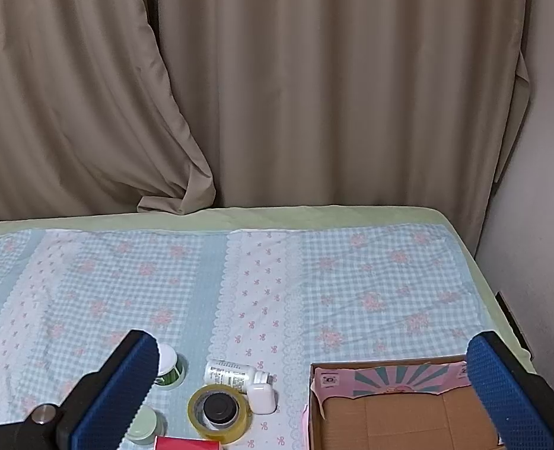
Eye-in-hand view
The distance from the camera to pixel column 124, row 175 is 908 millimeters.
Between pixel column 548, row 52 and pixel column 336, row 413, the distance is 993 millimeters.
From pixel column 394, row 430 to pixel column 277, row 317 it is 302 millimeters.
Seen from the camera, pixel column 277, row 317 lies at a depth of 674 millimeters.
